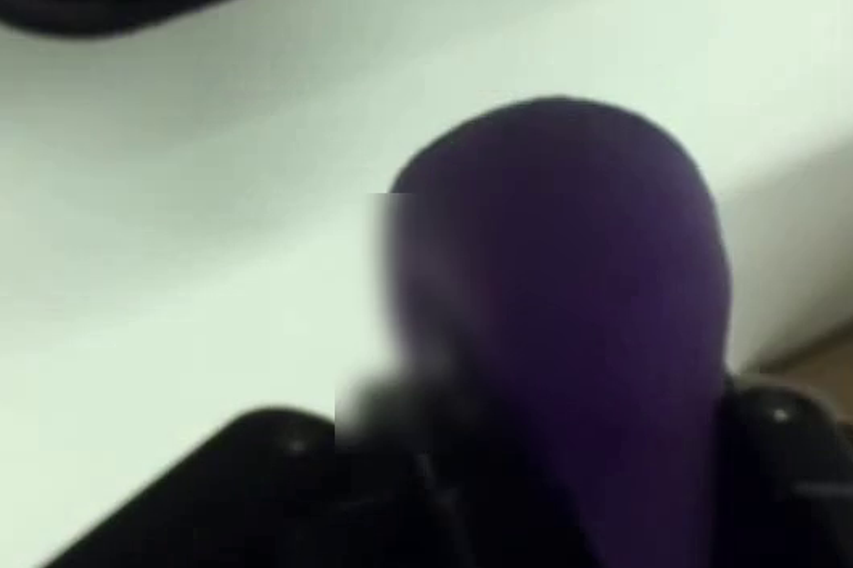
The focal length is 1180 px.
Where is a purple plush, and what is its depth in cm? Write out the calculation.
Position in the image: (554, 235)
Edge pixels: (409, 363), (723, 363)
Apparent size = 723 - 409 = 314 px
True size ~ 3.4 cm
Distance = focal length * true size / apparent size = 1180 * 3.4 / 314 = 12.8 cm
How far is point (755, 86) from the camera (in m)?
0.294
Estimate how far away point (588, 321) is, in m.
0.123
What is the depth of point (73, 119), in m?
0.249
